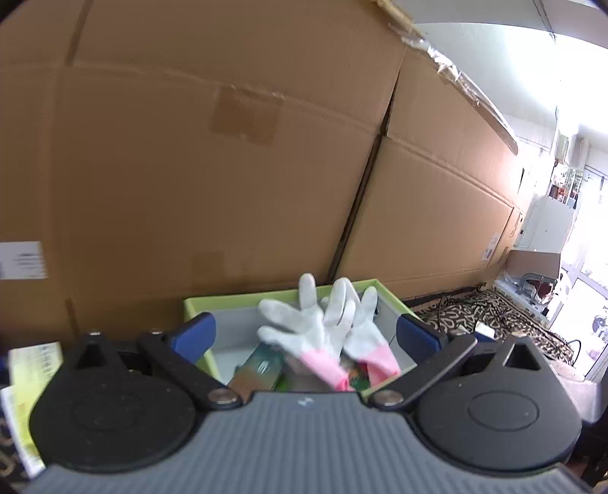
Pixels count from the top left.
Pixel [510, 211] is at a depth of 72.0 centimetres.
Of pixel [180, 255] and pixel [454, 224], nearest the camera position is pixel [180, 255].
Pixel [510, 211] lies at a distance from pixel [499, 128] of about 35.8 centimetres.
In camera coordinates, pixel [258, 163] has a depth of 25.9 centimetres.
